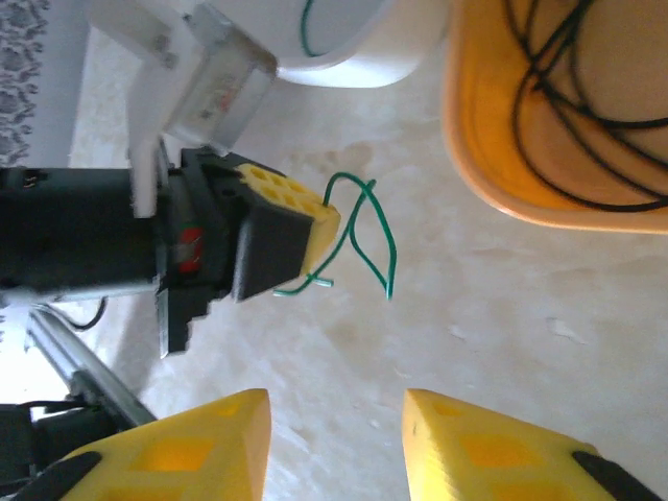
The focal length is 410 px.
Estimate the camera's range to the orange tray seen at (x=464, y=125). 16 cm
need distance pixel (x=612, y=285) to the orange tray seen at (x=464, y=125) 10 cm
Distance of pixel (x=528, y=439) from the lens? 7 cm
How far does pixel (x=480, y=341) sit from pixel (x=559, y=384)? 4 cm
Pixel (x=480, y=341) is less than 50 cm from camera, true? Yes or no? yes
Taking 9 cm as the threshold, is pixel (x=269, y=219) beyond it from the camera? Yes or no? yes
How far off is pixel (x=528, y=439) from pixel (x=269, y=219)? 14 cm
